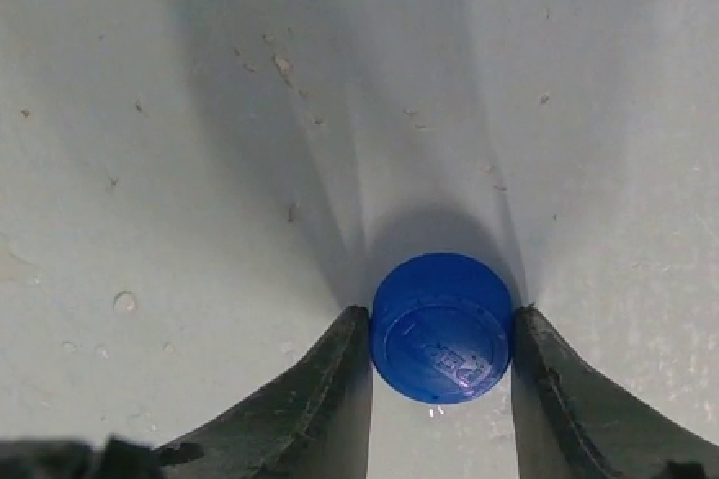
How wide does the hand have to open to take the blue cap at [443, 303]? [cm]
2.8
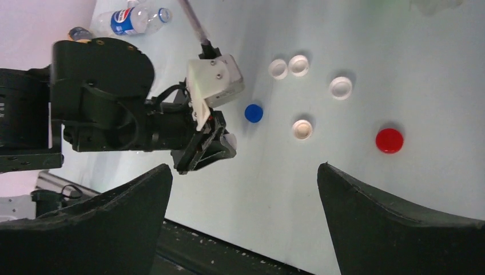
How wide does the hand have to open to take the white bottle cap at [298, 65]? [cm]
3.0
